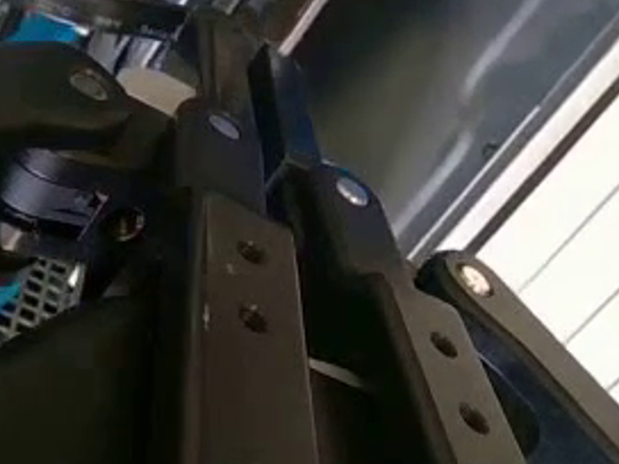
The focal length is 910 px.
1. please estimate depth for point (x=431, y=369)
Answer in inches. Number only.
3.7
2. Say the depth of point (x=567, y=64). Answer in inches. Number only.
7.1
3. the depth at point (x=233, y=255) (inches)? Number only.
3.7
